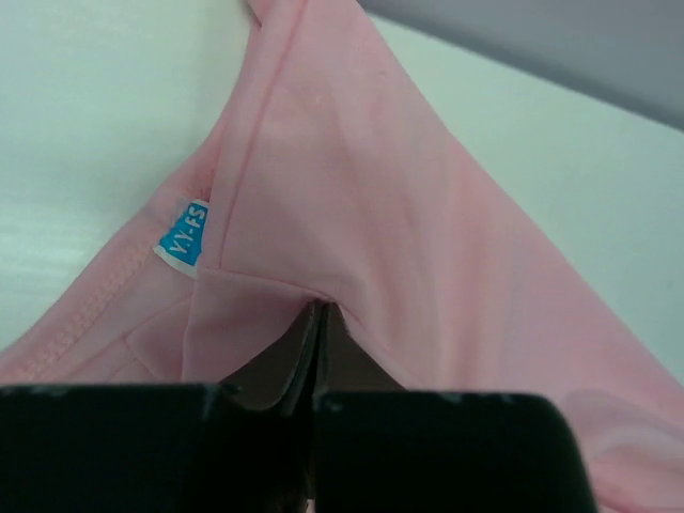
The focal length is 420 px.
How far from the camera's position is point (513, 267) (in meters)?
0.197

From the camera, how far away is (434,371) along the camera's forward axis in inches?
7.24

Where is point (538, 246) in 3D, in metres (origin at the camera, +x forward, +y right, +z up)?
(0.203, 0.096, 0.007)

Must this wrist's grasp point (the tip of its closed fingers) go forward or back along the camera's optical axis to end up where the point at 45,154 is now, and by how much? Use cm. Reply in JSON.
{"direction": "back", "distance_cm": 2.0}

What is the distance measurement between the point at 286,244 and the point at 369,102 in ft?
0.220

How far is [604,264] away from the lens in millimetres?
223

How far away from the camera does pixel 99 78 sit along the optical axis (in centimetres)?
13.4

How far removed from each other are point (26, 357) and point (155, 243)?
5.3cm

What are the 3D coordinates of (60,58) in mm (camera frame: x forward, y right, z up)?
(130, -87, 63)

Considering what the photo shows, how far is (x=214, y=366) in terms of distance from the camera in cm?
15.2

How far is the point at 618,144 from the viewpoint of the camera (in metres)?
0.222

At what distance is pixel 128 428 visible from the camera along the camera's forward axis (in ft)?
0.102

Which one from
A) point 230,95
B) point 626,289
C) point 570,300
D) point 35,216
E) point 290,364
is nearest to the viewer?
point 290,364

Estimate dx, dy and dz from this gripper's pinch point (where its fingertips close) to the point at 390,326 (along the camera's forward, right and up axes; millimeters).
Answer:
(27, 26, -10)

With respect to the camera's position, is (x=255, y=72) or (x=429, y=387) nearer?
(x=255, y=72)

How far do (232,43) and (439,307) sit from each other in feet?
0.433

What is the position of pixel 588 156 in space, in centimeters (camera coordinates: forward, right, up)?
(21.5, 12.8, 5.4)

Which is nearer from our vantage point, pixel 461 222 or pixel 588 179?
pixel 461 222

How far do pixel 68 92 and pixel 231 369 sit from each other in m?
0.106

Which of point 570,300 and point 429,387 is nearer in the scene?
point 429,387

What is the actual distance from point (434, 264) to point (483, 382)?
6.1cm

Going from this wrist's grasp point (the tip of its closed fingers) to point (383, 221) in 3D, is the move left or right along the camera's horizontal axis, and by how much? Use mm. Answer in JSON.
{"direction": "right", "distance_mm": 23}

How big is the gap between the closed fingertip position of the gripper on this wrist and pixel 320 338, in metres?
0.043

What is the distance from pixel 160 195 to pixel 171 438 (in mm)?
127

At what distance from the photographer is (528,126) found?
0.653ft

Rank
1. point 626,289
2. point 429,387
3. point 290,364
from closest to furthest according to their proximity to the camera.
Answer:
point 290,364, point 429,387, point 626,289

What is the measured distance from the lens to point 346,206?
0.167 m
